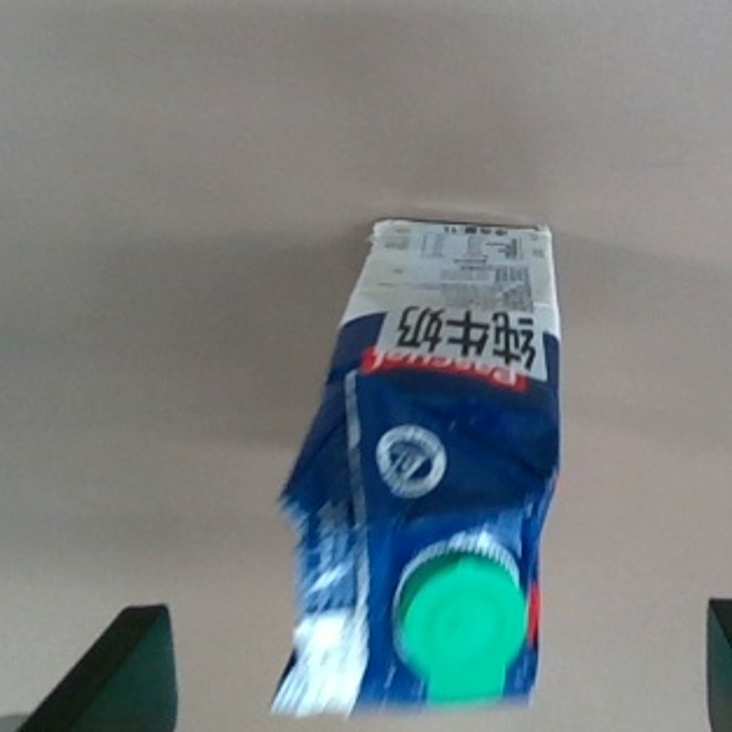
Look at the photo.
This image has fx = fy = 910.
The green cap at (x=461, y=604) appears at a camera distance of 21.3 cm.
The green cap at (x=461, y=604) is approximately 3.0 cm in width.
